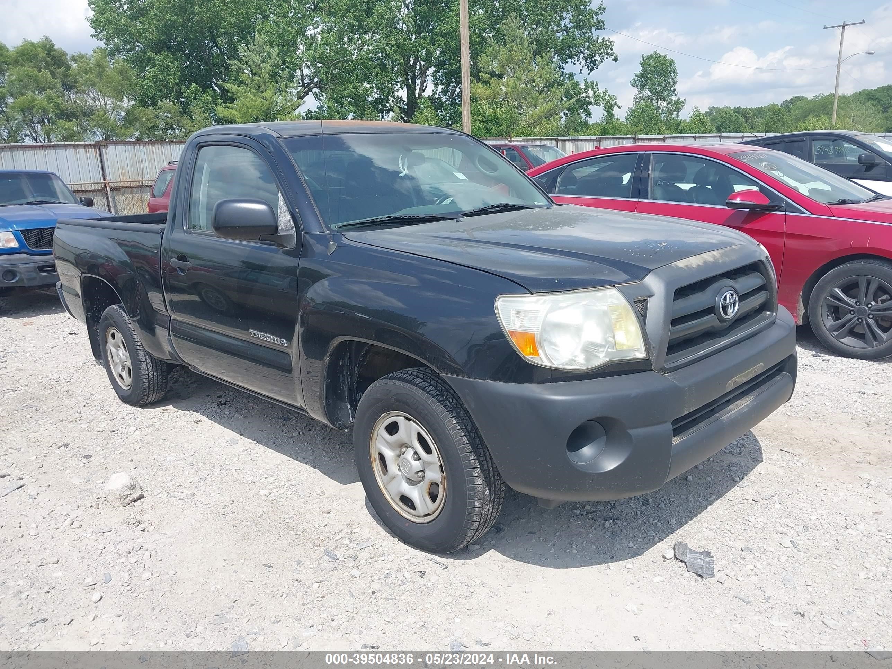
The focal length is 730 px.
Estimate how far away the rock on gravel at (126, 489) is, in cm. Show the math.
Opposite edges: (104, 489), (141, 489)
True size ≈ 20.2 cm
Apparent size = 141 − 104 = 37 px
Depth = focal length × true size ÷ apparent size = 730 × 20.2 ÷ 37 = 398.5 cm
